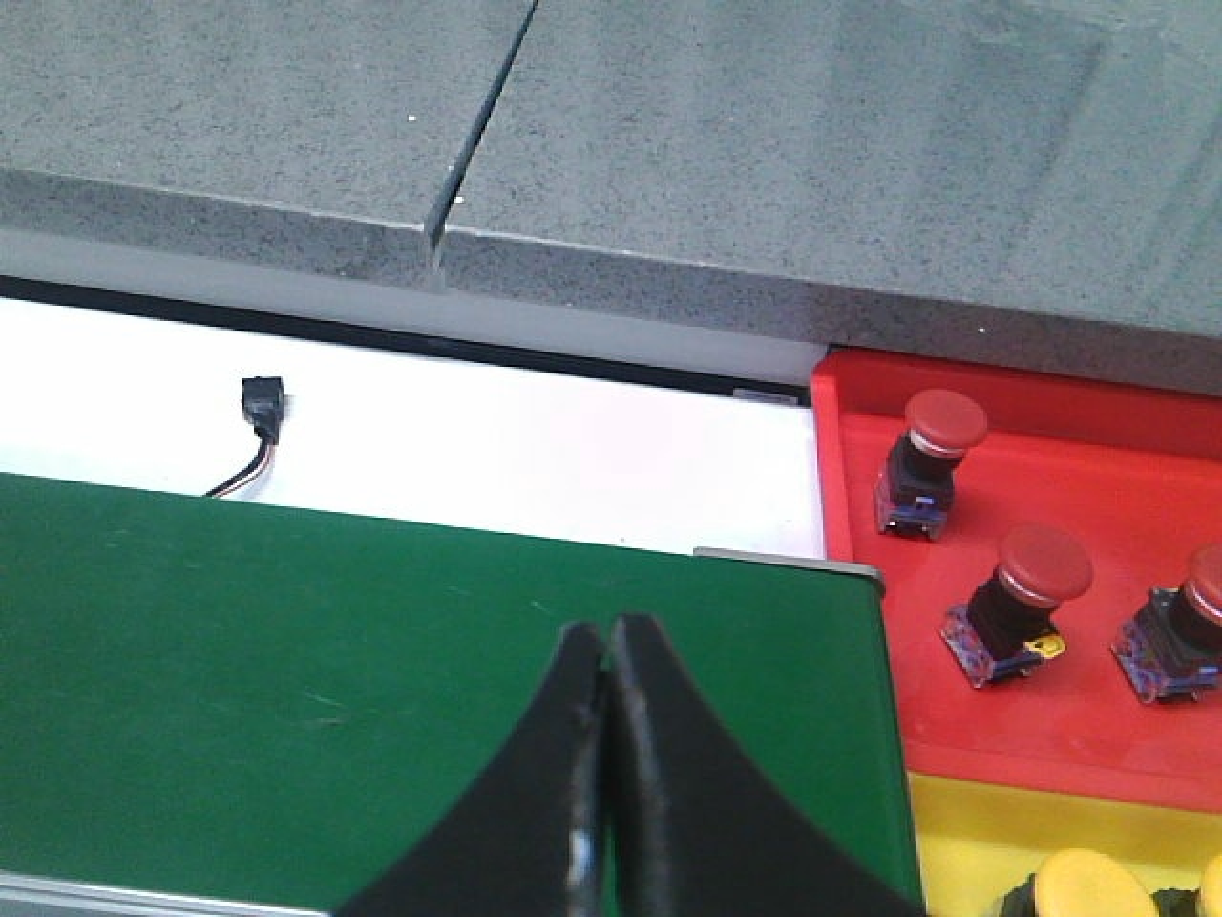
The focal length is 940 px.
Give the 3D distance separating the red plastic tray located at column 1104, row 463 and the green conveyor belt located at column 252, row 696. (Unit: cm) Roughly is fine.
About 46 cm.
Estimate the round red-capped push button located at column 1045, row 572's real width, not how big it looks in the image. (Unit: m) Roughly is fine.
Maybe 0.04 m.
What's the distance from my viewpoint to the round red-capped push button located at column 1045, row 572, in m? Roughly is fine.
Somewhere near 0.38 m.
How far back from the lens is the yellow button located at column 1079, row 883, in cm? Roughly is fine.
Looks like 30 cm.
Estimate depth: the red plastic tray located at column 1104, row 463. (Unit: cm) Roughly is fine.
54 cm.
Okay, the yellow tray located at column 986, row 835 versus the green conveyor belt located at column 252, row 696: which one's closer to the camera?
The green conveyor belt, by the look of it.
